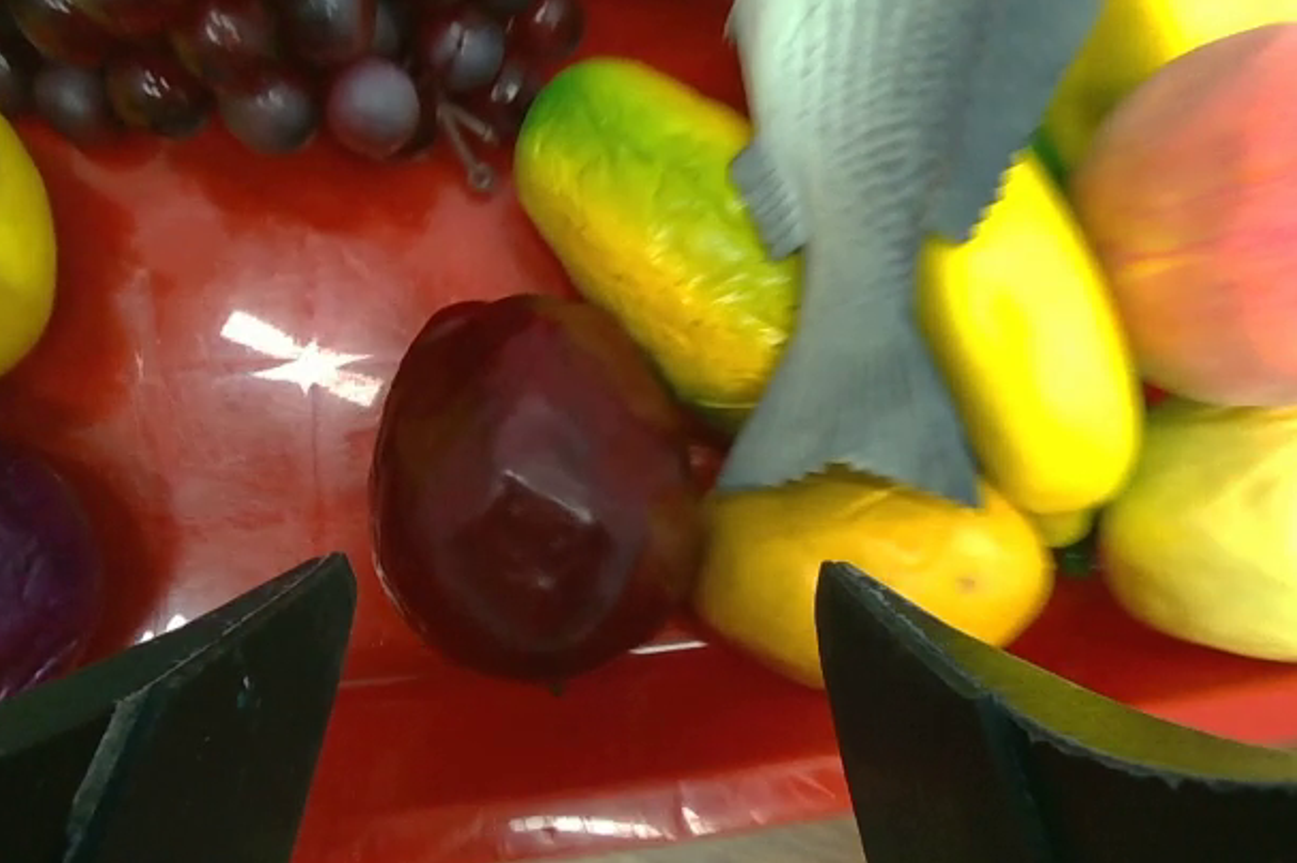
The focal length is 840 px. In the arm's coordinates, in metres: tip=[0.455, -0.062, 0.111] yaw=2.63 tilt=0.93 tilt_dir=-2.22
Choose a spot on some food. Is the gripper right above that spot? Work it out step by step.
Food: at (535, 503)
Spot straight below the gripper: (567, 576)
Gap right in the image ~ -0.006 m
Gap up in the image ~ 0.015 m
Image right, in the arm's axes = (cos(yaw), sin(yaw)) = (cos(2.63), sin(2.63)) = (-0.872, 0.490)
Image up, in the arm's axes = (-sin(yaw), cos(yaw)) = (-0.490, -0.872)
Move = gap right * image right + gap up * image up = -0.006 * (-0.872, 0.490) + 0.015 * (-0.490, -0.872) = (-0.002, -0.016) m
Goal = tip + move = (0.455, -0.062) + (-0.002, -0.016) = (0.453, -0.078) m
Length of the move = sqrt((-0.002)**2 + (-0.016)**2) = 0.016 m
Lined up (within 0.02 m)? 0.016 < 0.02, so yes
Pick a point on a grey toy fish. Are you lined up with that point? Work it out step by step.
Grey toy fish: at (904, 54)
Spot straight below the gripper: (567, 576)
Gap right in the image ~ 0.068 m
Gap up in the image ~ 0.109 m
Image right, in the arm's axes = (cos(yaw), sin(yaw)) = (cos(2.63), sin(2.63)) = (-0.872, 0.490)
Image up, in the arm's axes = (-sin(yaw), cos(yaw)) = (-0.490, -0.872)
Move = gap right * image right + gap up * image up = 0.068 * (-0.872, 0.490) + 0.109 * (-0.490, -0.872) = (-0.113, -0.062) m
Goal = tip + move = (0.455, -0.062) + (-0.113, -0.062) = (0.342, -0.124) m
Length of the move = sqrt((-0.113)**2 + (-0.062)**2) = 0.129 m
Lined up (within 0.02 m)? 0.129 >= 0.02, so no
